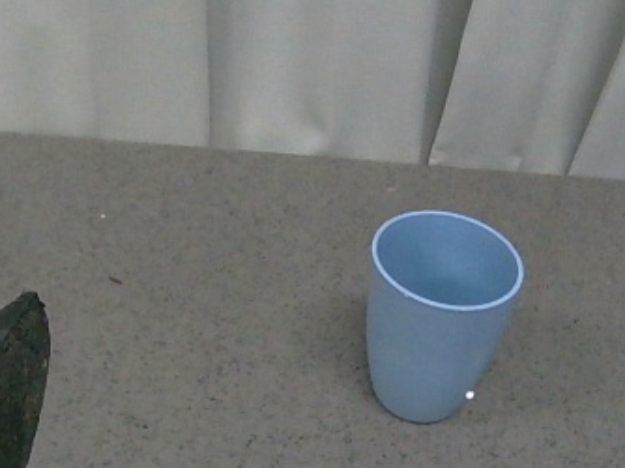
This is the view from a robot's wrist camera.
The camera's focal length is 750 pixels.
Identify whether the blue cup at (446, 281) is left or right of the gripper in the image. To line up with the blue cup at (446, 281), the gripper must shift right.
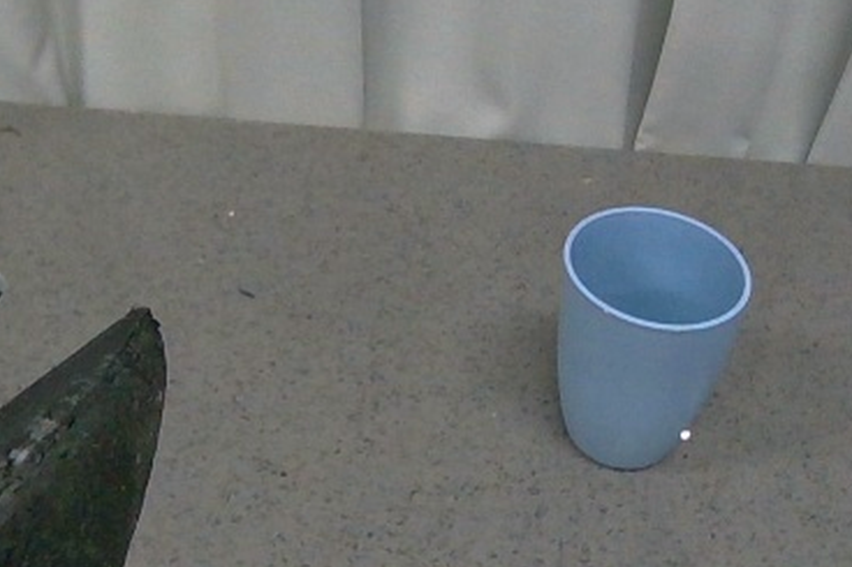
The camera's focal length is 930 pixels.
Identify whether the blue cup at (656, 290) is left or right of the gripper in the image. To line up with the blue cup at (656, 290), the gripper must shift right.
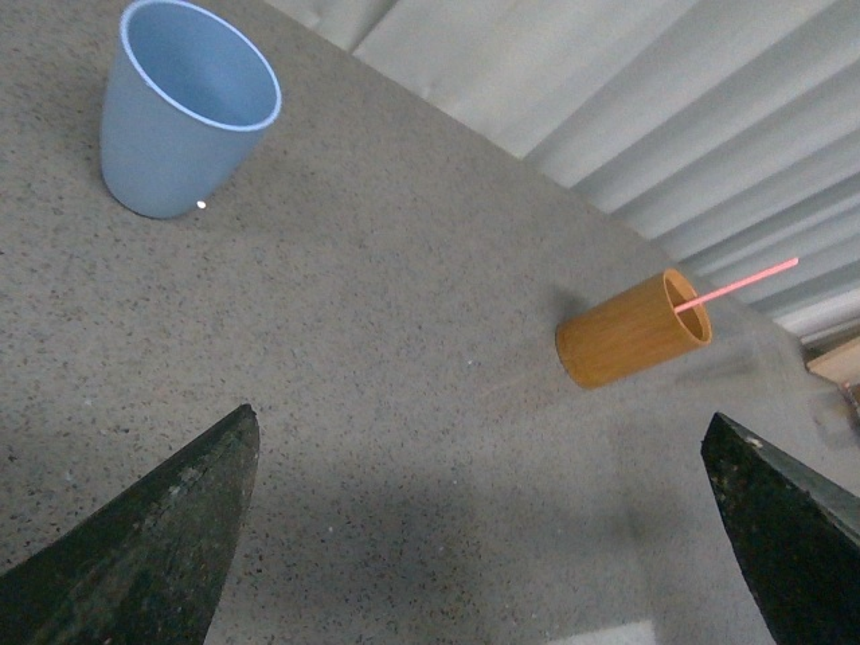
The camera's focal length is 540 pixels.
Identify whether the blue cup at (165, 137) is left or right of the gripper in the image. To line up with the blue cup at (165, 137), the gripper must shift left.
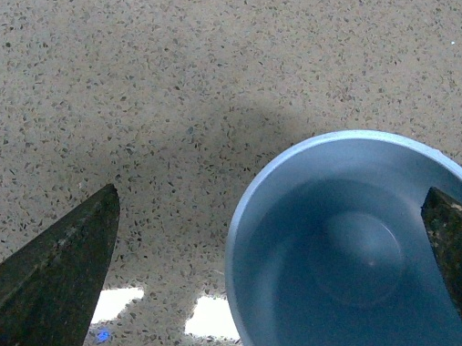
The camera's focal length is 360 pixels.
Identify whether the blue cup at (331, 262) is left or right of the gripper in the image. To line up with the blue cup at (331, 262), the gripper must shift right.
